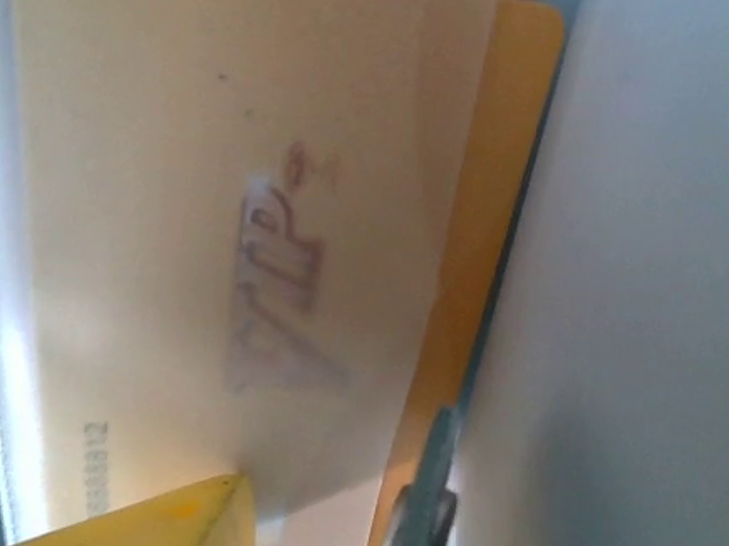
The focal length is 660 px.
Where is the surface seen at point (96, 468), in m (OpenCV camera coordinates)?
(-0.036, 0.026, 0.089)

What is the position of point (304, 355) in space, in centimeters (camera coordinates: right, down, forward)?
(-0.8, 1.1, 8.7)

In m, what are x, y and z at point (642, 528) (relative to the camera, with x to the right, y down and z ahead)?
(0.027, 0.024, 0.063)

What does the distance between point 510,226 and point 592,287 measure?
17mm

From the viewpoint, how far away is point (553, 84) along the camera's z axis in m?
0.08

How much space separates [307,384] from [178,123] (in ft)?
0.13

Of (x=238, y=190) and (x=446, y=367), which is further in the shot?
(x=446, y=367)

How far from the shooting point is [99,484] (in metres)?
0.09

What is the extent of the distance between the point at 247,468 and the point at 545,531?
0.137 feet

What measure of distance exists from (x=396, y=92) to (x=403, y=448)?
0.05 m

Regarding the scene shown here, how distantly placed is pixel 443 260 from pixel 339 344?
0.02m

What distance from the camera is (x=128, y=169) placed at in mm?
71

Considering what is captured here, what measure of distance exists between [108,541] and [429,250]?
1.96 inches

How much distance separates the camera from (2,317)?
76 millimetres

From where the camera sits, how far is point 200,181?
7.3 cm

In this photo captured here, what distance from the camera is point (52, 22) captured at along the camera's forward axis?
0.06 meters

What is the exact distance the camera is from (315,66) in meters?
0.07

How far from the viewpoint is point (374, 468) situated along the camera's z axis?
0.330 feet

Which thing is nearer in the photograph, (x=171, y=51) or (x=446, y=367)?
(x=171, y=51)

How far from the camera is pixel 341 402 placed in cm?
9.2
